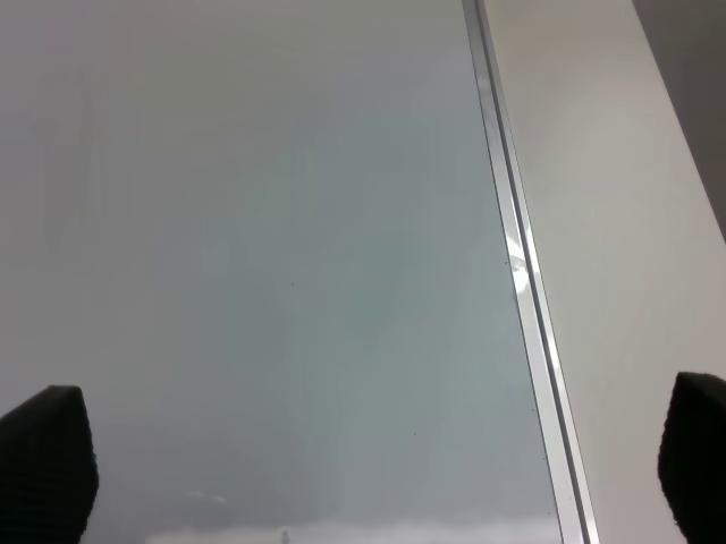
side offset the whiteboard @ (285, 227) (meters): left 0.051
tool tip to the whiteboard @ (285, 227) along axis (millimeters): 308
